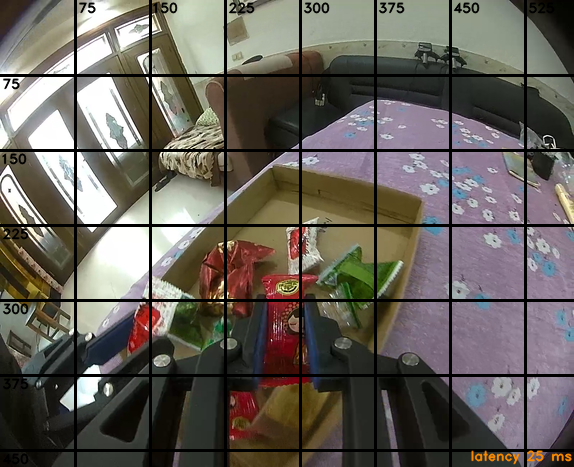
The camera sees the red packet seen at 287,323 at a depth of 106 mm.
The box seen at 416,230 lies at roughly 178 mm from the camera.
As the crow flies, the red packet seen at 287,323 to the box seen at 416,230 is 149 mm.
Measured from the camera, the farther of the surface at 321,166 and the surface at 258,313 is the surface at 321,166.
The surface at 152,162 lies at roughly 2405 mm from the camera.
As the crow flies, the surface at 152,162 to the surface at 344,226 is 3029 mm.
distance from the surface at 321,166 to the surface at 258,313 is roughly 281 mm
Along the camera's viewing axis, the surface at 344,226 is 240 mm out.
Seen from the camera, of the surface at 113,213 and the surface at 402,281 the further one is the surface at 113,213.
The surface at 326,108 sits 1238 mm from the camera.
